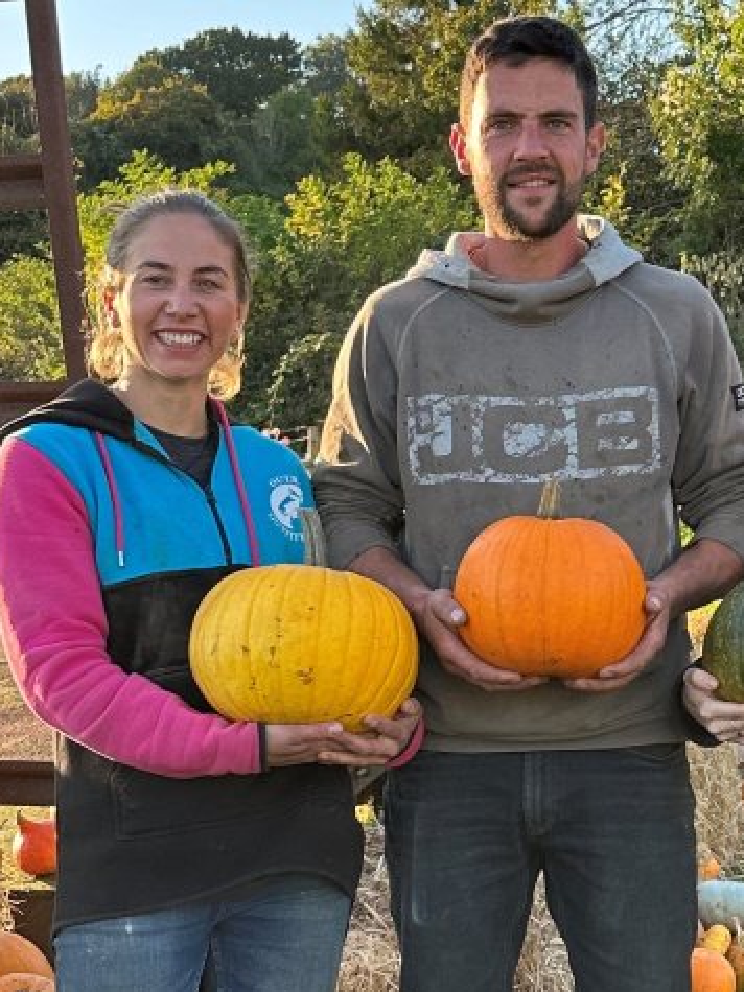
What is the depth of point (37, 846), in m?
4.70
